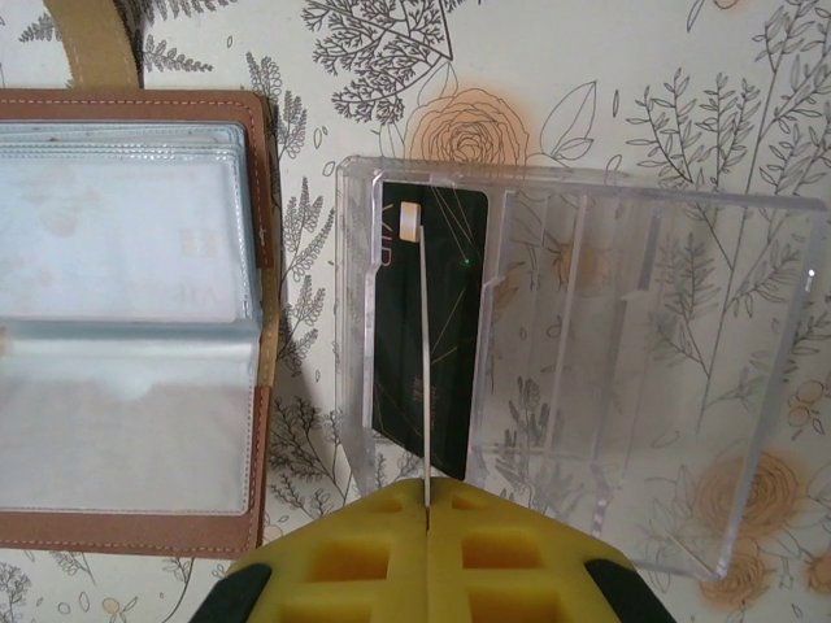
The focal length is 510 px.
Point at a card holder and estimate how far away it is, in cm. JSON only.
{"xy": [139, 269], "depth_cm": 16.8}
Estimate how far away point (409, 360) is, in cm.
15.2
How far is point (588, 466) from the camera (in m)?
0.199
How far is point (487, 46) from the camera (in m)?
0.157
